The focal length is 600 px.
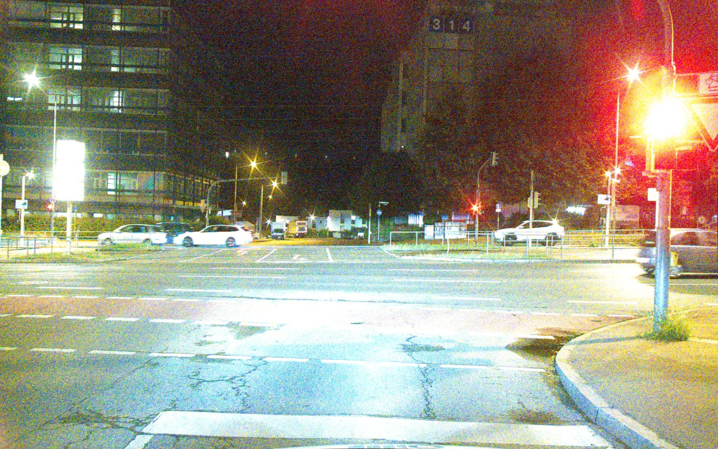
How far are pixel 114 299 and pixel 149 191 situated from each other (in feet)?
161

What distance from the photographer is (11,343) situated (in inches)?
296

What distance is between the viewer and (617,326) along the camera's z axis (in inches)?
383

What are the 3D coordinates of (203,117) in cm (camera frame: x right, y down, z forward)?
(-1937, -1176, 7230)

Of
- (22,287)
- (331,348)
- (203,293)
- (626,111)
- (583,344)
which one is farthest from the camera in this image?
(626,111)

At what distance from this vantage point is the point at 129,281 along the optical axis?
15.7 meters

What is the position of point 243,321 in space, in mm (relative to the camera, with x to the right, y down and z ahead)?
(-1913, 1505, 9523)

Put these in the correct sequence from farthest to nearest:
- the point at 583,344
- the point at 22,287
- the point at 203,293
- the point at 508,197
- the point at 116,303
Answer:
the point at 508,197
the point at 22,287
the point at 203,293
the point at 116,303
the point at 583,344

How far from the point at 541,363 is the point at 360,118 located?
2484 centimetres

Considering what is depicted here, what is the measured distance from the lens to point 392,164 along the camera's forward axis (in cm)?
5861

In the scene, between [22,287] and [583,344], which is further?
[22,287]

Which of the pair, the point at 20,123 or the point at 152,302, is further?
the point at 20,123

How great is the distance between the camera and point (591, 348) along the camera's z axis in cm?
787

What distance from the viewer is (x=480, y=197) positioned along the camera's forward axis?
165 feet

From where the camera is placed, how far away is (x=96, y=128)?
194 ft

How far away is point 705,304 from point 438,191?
39.7 m

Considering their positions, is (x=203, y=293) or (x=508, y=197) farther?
(x=508, y=197)

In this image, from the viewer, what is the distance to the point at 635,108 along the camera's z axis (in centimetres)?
4966

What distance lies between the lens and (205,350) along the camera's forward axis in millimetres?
7422

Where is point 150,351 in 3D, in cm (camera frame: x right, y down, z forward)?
(-254, 148, 716)

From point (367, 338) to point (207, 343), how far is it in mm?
2136

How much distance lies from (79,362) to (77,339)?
1342 millimetres

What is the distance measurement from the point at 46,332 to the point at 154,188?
174 ft
